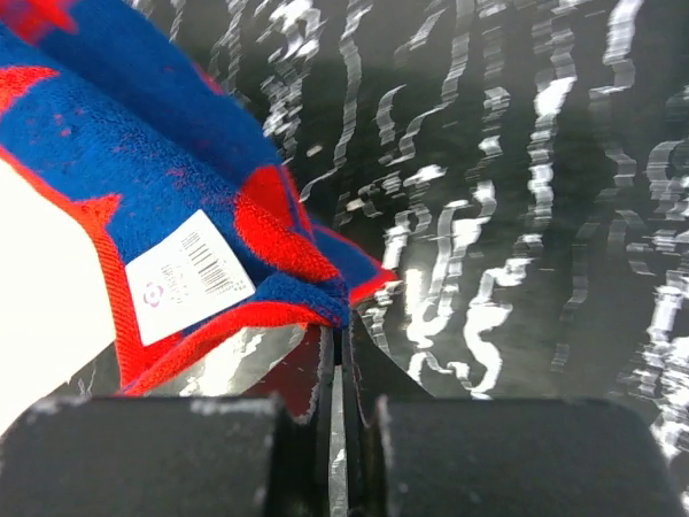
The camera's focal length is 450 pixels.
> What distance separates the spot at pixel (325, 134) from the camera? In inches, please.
~12.8 in.
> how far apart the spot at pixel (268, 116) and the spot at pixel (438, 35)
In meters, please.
~0.134 m.
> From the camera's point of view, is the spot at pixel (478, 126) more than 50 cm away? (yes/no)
No.
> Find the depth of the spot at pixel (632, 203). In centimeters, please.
~30.7 cm.
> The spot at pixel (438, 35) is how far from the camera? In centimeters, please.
~31.6 cm.
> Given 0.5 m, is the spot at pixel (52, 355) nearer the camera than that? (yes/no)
Yes.
